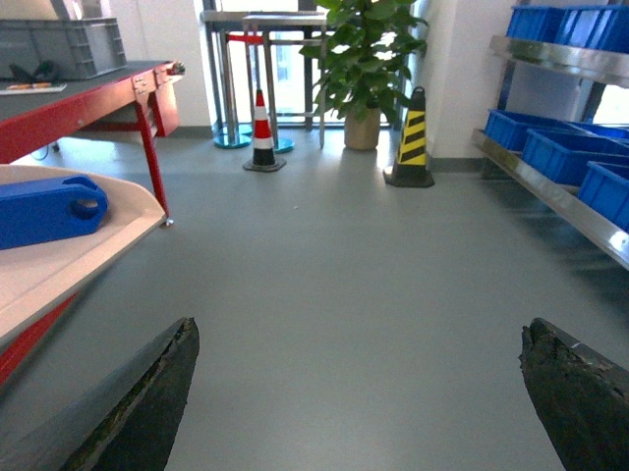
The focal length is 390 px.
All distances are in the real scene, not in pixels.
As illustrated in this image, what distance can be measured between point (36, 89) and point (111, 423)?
1.715 m

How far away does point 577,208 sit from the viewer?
1.573m

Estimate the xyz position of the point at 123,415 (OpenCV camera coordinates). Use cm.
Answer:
(-3.5, 3.0, 6.8)

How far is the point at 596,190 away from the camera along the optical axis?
4.990 ft

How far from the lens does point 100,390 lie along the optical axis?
7.3 centimetres

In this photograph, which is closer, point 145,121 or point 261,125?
point 145,121

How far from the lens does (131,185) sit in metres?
0.350

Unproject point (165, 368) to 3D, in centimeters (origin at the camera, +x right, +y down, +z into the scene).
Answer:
(-3.2, 2.5, 8.0)

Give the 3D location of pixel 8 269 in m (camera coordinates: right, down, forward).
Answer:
(-0.230, 0.019, 0.285)

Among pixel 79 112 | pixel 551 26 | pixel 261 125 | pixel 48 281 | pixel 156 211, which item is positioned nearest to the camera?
pixel 48 281

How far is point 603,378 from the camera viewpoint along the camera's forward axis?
0.075 metres

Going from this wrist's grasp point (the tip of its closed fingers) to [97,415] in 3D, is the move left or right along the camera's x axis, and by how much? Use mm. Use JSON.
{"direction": "left", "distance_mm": 47}

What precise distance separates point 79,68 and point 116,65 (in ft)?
0.905

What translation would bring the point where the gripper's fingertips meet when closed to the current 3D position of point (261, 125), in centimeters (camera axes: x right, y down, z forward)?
(-41.5, -81.1, 249.9)

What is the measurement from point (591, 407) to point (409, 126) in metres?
2.518

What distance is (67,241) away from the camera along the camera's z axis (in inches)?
12.34

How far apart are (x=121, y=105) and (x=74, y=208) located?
150.1 centimetres

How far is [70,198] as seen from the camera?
307 mm

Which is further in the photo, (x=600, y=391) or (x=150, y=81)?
(x=150, y=81)

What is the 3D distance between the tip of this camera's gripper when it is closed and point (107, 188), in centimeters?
32.0

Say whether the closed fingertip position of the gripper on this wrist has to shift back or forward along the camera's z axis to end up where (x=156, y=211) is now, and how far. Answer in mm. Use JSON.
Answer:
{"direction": "forward", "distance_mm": 257}

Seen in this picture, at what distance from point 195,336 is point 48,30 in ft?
6.286

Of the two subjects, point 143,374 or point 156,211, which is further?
point 156,211

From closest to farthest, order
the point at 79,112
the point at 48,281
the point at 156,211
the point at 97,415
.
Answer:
the point at 97,415 < the point at 48,281 < the point at 156,211 < the point at 79,112

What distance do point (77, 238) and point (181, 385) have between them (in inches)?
11.28

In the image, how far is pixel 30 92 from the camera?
132.1 cm

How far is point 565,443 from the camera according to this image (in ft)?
0.268
